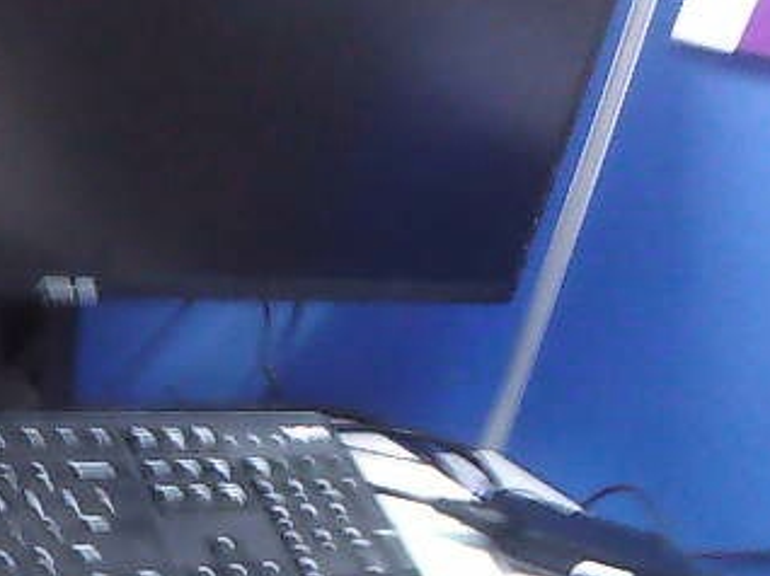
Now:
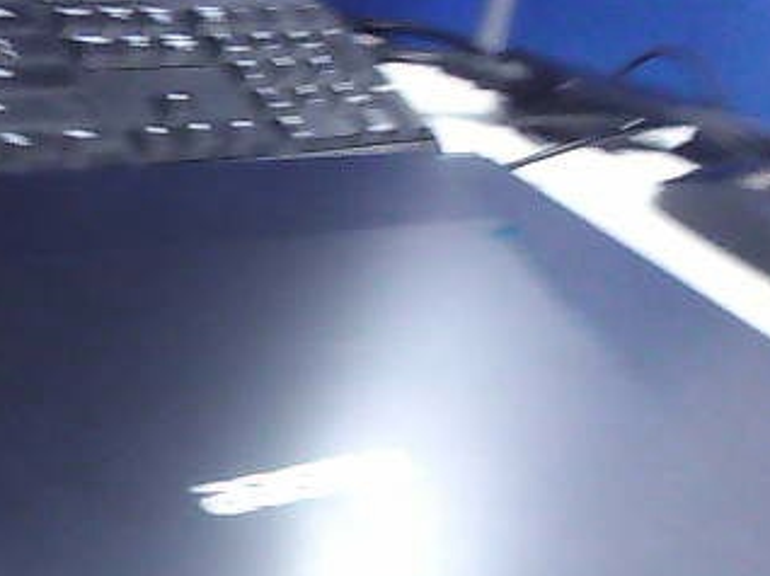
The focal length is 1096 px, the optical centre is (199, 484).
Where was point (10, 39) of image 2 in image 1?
[109, 490]
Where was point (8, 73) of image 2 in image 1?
[104, 521]
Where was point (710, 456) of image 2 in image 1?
out of view
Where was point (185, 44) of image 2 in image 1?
[235, 492]
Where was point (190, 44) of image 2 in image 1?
[239, 492]
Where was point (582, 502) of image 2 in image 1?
out of view
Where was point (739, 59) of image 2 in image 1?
[700, 481]
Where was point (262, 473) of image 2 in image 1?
out of view
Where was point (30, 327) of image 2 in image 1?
out of view
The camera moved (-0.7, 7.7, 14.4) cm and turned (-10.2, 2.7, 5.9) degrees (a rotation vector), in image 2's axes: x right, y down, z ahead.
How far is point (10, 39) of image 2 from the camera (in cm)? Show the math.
In image 1: (109, 490)
Lens distortion: small
Corrected for the turn = (109, 490) rotated by (10.2, -2.7, -5.9) degrees = (46, 305)
Parallax in y = 305 − 39 = 266 px
Pixels from centre = 305 − 484 = -179 px
Depth = (focal length × move down − pixels from centre × move ahead) / parallax = (1096 × 7.7 − (-179) × 14.4) / 266 = (8439.2 − (-2577.6)) / 266 = 11016.8 / 266 = 41.4 cm
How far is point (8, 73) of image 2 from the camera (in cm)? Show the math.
In image 1: (104, 521)
Lens distortion: small
Corrected for the turn = (104, 521) rotated by (10.2, -2.7, -5.9) degrees = (45, 337)
Parallax in y = 337 − 73 = 264 px
Pixels from centre = 337 − 484 = -147 px
Depth = (focal length × move down − pixels from centre × move ahead) / parallax = (1096 × 7.7 − (-147) × 14.4) / 264 = (8439.2 − (-2116.8)) / 264 = 10556 / 264 = 40.0 cm
